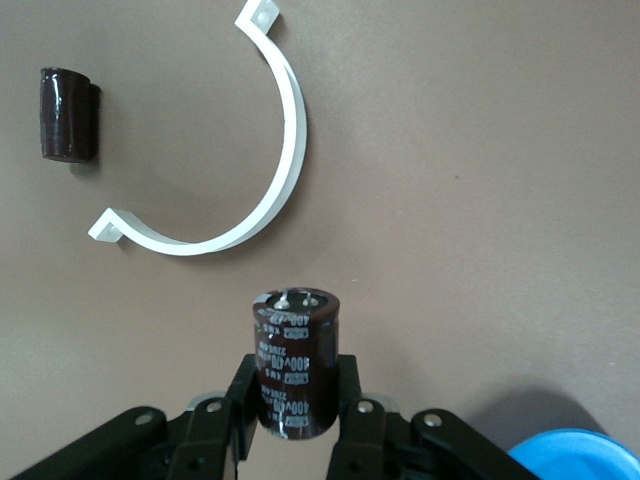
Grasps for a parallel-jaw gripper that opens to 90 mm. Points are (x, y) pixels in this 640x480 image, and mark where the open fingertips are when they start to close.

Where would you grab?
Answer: [[73, 173], [87, 67]]

